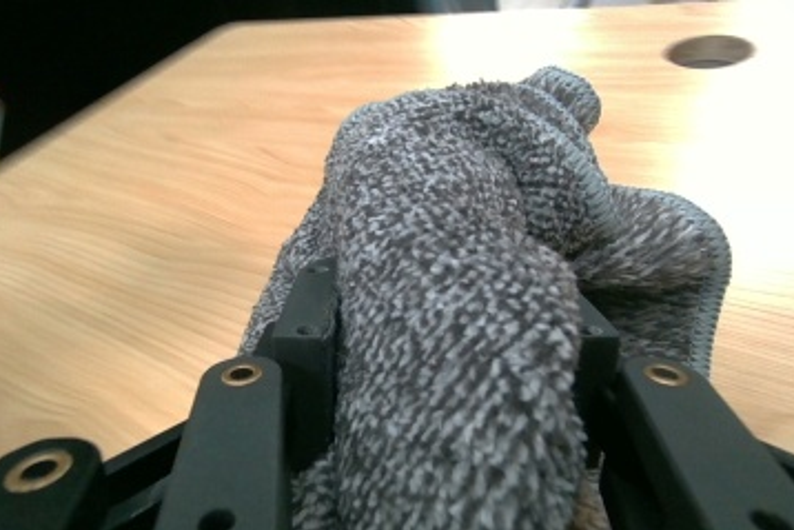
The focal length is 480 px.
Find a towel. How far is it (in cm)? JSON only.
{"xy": [471, 267], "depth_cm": 7.0}
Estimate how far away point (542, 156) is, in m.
0.095
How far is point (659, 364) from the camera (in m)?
0.074
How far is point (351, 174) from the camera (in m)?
0.094
